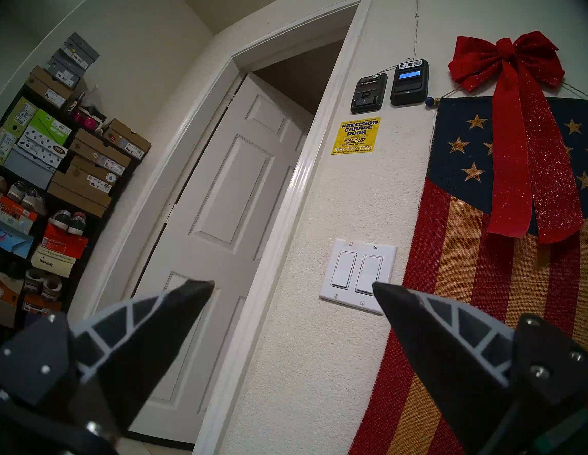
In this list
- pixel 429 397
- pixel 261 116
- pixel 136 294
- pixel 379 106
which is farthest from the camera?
pixel 261 116

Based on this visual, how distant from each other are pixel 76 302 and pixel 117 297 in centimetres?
31.7

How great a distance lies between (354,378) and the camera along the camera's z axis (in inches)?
13.98

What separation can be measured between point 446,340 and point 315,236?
434 millimetres

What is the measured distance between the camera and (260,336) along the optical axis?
0.468m

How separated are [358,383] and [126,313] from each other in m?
0.374

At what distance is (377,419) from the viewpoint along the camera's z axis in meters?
0.298

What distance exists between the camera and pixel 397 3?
2.375 ft

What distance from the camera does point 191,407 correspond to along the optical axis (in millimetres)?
1062

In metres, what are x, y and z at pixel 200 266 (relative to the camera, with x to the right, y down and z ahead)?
(-0.445, 0.185, 1.169)

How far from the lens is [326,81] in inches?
56.34

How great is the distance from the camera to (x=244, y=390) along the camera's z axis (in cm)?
43.4

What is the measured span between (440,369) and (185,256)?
120.3 centimetres

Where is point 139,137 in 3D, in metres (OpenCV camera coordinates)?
(-0.862, -0.501, 1.284)

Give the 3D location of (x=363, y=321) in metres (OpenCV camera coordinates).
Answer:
(0.110, 0.148, 0.387)

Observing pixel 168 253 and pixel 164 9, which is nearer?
pixel 168 253

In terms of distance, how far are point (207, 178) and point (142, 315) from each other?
123.6cm

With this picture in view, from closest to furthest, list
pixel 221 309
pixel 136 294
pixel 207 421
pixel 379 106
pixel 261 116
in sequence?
1. pixel 207 421
2. pixel 379 106
3. pixel 136 294
4. pixel 221 309
5. pixel 261 116

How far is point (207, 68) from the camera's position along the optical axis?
1.459 m

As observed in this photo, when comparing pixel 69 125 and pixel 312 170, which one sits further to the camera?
pixel 69 125

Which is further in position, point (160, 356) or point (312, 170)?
point (312, 170)

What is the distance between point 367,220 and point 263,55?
125.1 cm

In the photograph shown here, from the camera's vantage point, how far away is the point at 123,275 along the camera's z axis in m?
0.997
